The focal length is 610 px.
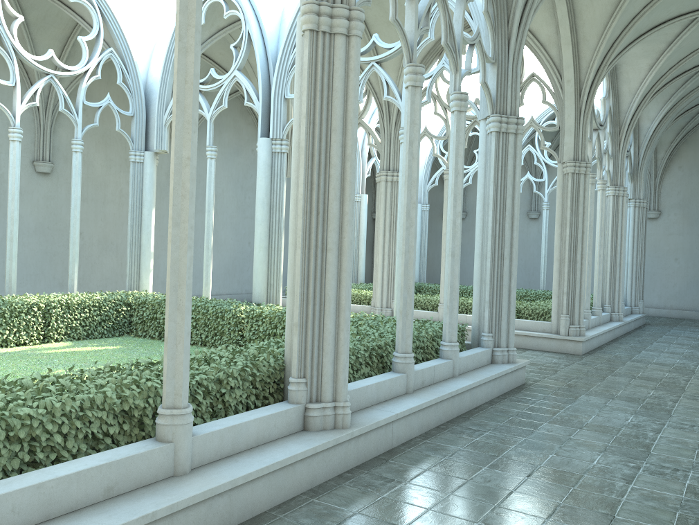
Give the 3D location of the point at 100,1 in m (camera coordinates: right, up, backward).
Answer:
(-5.25, 5.49, -12.92)

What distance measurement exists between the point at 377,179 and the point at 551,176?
12870 mm

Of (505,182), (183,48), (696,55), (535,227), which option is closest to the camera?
(183,48)

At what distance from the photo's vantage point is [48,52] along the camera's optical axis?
12.1m

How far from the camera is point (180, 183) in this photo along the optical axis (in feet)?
13.6

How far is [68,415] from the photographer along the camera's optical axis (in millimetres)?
4013

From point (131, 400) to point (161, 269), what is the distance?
16169 millimetres

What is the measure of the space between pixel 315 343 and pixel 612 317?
542 inches

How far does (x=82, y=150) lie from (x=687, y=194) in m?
21.1

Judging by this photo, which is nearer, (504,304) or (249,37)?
(504,304)

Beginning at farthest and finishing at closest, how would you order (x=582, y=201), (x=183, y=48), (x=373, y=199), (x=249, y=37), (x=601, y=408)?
(x=373, y=199), (x=582, y=201), (x=249, y=37), (x=601, y=408), (x=183, y=48)

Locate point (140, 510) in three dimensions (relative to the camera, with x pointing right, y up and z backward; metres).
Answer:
(-1.22, -1.44, -3.58)

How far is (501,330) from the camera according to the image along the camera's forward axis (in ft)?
30.4

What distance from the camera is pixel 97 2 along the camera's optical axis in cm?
1290

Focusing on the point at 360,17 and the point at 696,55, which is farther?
the point at 696,55

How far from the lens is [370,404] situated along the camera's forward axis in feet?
20.6

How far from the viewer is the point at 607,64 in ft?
42.5

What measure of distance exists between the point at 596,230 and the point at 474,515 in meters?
12.8

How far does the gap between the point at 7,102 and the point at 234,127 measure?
8201 millimetres

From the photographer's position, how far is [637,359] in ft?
41.2

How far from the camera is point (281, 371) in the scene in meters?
5.72

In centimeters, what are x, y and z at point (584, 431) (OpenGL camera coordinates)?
(266, -191, -696)

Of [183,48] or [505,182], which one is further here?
[505,182]
